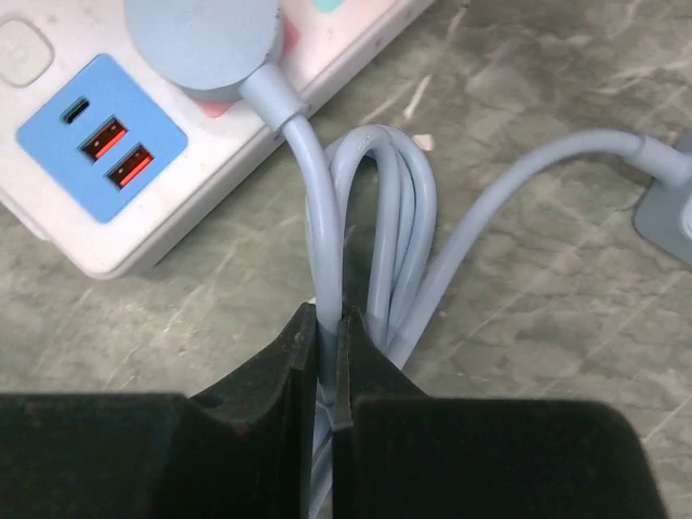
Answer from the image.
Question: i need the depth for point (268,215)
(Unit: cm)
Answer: 16.1

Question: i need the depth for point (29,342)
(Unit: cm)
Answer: 16.0

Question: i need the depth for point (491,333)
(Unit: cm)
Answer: 16.9

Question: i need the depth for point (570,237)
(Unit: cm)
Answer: 16.8

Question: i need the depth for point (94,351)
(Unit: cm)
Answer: 16.1

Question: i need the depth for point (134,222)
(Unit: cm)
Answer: 12.9

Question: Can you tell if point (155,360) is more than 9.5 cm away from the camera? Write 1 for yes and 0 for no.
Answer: 1

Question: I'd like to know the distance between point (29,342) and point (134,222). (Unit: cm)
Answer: 7.0

